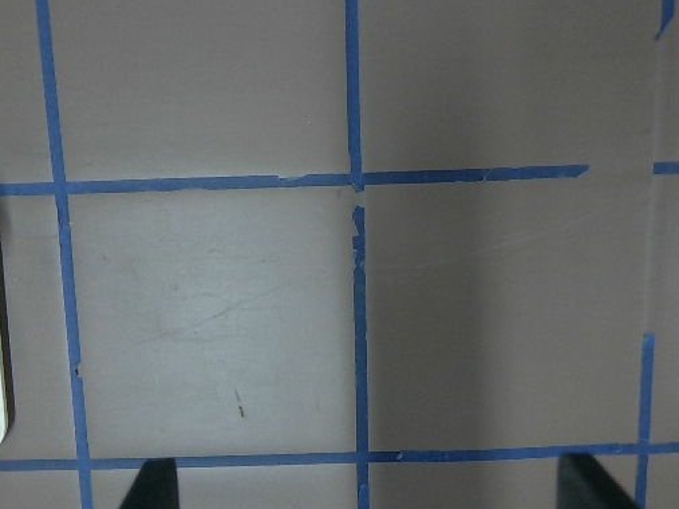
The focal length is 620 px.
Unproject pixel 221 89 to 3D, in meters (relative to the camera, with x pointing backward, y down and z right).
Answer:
(-0.485, -0.130, -0.093)

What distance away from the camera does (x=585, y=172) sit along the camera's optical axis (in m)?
0.505

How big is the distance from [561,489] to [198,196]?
15.84 inches

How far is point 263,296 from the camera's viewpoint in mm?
514

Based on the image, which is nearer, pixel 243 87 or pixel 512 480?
pixel 243 87

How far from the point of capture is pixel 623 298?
1.718 feet

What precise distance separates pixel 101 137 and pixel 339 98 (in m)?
0.192

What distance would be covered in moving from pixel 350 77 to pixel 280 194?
0.354ft

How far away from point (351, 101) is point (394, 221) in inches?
4.02

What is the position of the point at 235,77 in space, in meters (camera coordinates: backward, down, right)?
(-0.484, -0.139, -0.082)

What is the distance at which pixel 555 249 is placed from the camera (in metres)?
0.515

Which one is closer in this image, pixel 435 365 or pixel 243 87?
pixel 243 87

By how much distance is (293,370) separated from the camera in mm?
525

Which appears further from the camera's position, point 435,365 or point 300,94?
point 435,365

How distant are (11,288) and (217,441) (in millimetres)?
215

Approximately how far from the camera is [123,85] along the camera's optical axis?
1.580 feet

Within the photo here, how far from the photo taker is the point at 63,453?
531mm

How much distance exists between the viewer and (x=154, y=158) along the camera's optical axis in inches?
19.37

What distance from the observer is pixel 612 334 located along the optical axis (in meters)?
0.528

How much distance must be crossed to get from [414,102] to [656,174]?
0.204 meters

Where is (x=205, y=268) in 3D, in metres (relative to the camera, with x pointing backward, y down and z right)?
(-0.508, 0.012, -0.110)
